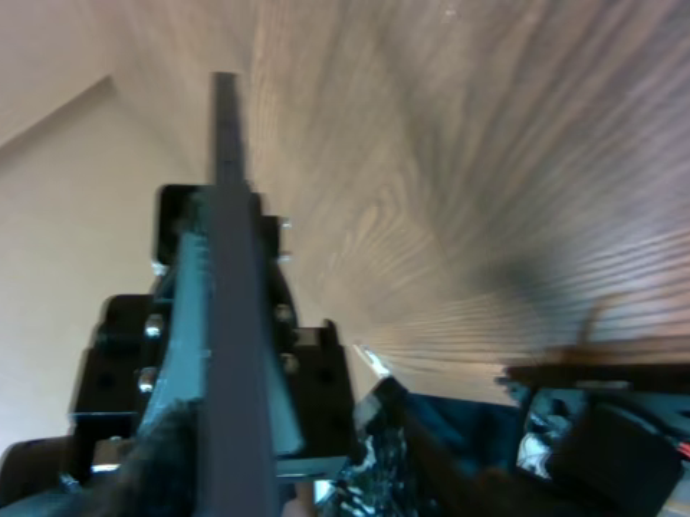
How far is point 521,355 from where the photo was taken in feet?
1.44

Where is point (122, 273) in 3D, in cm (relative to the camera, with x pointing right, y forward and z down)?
(-42.1, 84.3, 2.9)

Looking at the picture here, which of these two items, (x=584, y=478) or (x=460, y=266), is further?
(x=460, y=266)

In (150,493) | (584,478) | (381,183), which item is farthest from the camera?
(381,183)

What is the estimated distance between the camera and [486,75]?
24.6 centimetres

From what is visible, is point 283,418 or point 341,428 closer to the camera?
point 283,418

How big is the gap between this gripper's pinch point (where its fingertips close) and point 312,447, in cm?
6.8

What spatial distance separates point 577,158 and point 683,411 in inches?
6.22

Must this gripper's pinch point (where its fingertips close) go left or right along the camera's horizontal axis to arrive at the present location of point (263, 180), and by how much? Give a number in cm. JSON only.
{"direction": "left", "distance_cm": 9.8}

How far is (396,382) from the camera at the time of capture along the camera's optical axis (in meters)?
0.87

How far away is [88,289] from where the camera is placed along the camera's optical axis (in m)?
0.82

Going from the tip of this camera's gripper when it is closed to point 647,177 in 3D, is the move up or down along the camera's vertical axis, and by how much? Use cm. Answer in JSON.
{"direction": "up", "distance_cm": 7.1}

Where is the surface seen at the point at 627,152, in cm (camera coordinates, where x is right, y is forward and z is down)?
(12.7, 22.4, -4.8)

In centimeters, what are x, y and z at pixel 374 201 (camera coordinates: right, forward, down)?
(2.6, 43.1, -5.2)

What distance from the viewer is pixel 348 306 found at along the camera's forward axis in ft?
2.43

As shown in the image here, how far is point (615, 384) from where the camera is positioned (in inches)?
12.53

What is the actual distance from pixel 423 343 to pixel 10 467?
482 mm

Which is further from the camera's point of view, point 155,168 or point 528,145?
point 155,168

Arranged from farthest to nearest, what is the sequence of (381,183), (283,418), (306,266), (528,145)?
1. (306,266)
2. (381,183)
3. (528,145)
4. (283,418)

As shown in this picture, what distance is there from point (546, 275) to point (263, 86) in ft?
0.94

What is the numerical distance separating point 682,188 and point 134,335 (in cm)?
23.9

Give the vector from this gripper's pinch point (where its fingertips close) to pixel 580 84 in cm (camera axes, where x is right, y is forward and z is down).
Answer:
(11.3, 12.1, -11.1)

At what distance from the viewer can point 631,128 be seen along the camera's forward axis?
0.704 feet

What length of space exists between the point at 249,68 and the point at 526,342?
0.34 m

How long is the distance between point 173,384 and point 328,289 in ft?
2.07

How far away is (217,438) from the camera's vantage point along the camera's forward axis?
0.07m

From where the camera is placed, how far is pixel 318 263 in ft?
2.27
